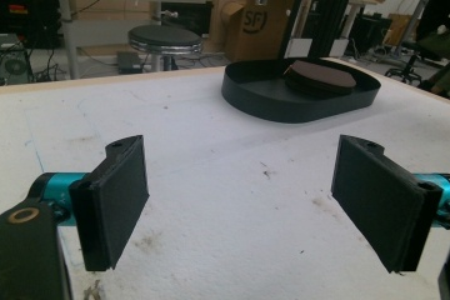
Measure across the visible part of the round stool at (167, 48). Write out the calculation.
True size ~ 26.7 cm
Edges: (134, 48), (200, 48)
Size in pixels = 200 - 134 = 66 px
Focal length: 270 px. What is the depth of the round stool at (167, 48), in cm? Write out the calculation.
Distance = focal length * true size / size in pixels = 270 * 26.7 / 66 = 109.2 cm
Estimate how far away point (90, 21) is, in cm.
154.5
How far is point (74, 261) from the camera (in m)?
0.159
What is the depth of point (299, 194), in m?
0.238
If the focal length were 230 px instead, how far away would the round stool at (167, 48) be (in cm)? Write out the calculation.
Distance = focal length * true size / size in pixels = 230 * 26.7 / 66 = 93.0 cm
